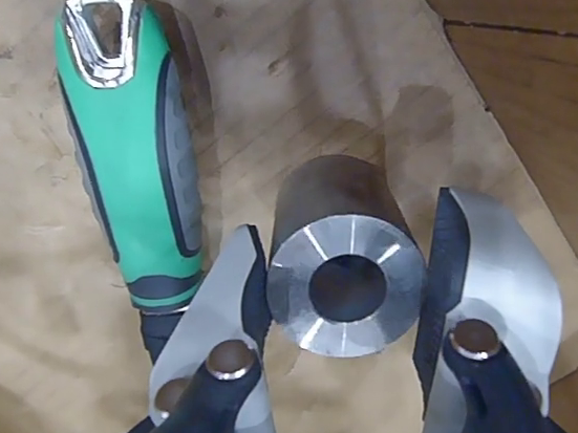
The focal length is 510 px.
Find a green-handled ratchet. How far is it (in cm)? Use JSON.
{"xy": [136, 159], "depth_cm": 12.6}
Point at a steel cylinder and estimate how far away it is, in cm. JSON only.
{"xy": [343, 284], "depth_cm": 10.9}
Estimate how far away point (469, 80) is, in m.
0.157
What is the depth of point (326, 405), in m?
0.201
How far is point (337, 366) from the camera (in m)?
0.194
